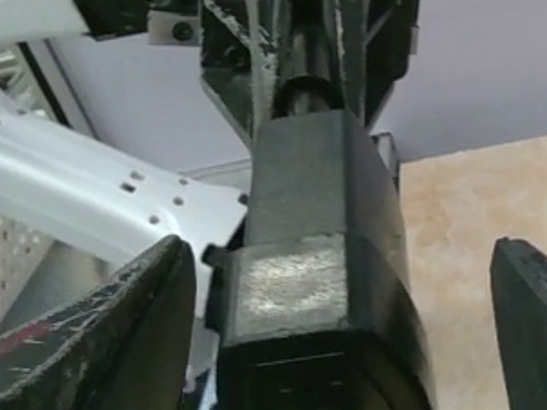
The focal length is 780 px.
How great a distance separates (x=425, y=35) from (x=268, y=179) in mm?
606

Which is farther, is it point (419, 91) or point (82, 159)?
point (419, 91)

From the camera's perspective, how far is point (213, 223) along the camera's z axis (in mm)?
439

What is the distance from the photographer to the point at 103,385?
0.09 m

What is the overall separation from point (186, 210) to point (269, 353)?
34.5 cm

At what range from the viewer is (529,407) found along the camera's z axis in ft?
0.37

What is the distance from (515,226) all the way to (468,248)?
41 mm

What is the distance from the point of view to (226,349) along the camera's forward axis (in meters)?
0.10

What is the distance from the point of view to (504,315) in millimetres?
130

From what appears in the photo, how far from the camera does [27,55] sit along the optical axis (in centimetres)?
74.1

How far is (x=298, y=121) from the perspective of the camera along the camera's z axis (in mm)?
127

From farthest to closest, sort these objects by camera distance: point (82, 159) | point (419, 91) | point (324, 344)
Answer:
point (419, 91)
point (82, 159)
point (324, 344)

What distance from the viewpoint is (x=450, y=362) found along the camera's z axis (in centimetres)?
51.9

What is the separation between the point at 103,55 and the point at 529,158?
1.332ft

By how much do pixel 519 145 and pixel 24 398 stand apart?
0.65 meters

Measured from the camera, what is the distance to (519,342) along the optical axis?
0.391 ft

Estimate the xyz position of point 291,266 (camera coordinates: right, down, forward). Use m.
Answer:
(0.003, 0.008, 0.103)

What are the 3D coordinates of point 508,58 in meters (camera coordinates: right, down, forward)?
(0.216, -0.134, 0.691)

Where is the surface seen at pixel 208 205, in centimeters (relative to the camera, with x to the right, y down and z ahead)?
(-3.4, -0.1, 44.4)

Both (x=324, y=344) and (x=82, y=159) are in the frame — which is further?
(x=82, y=159)

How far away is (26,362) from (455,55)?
655 mm

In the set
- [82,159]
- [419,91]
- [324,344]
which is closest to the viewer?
[324,344]
